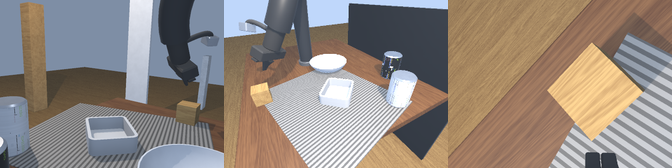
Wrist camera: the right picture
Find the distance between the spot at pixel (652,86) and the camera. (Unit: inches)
8.5 inches
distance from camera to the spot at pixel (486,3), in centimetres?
104.4 centimetres
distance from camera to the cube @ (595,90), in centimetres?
18.1 centimetres
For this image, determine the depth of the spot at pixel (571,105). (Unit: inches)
7.4 inches
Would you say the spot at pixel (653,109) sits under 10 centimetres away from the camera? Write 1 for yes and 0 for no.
0
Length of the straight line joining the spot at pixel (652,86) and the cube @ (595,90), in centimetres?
7.1 centimetres
